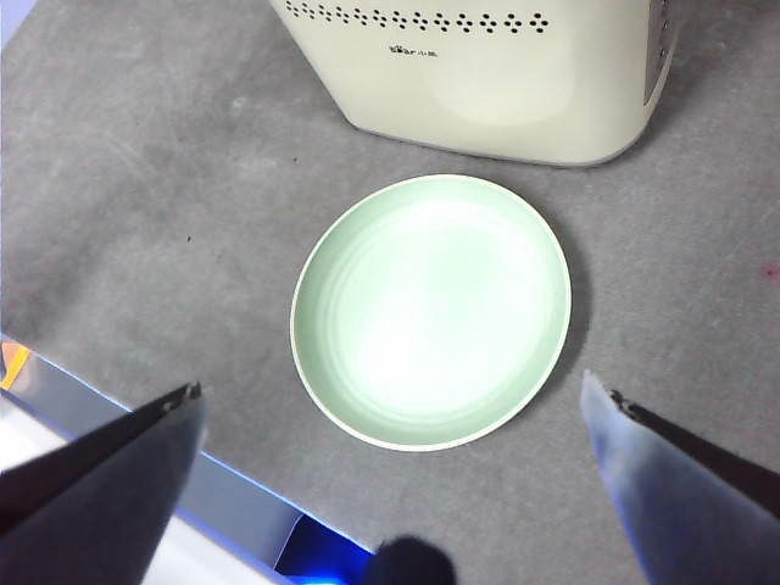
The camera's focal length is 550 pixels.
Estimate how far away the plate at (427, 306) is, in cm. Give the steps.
True size ≈ 19.8 cm
Edge pixels: (290, 313), (570, 313)
Size in pixels = 570 − 290 = 280 px
Distance from the camera = focal length × true size ÷ size in pixels = 550 × 19.8 ÷ 280 = 38.9 cm
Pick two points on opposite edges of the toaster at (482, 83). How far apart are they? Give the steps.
True size ≈ 24.0 cm
Edge pixels: (322, 83), (664, 83)
Size in pixels = 664 − 322 = 342 px
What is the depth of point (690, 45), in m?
0.408
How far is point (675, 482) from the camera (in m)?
0.099
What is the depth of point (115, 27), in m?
0.677
